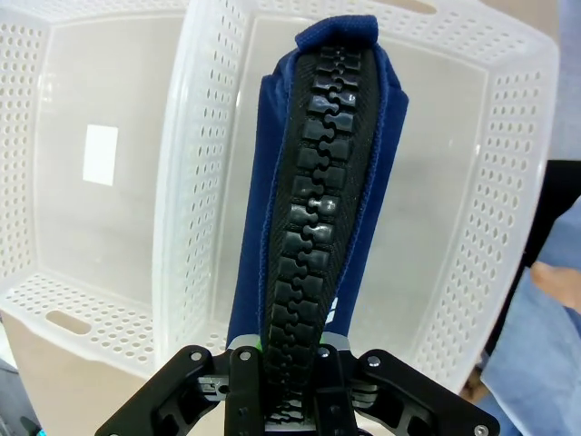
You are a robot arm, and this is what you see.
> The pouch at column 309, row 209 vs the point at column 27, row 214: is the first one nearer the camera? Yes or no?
yes
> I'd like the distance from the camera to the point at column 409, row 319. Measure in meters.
0.257 m
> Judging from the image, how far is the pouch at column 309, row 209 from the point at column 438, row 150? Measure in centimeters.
17.9 cm
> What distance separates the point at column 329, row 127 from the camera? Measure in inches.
3.3 in
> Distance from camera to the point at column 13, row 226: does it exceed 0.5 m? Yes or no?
no
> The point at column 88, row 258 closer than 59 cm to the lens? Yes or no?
yes
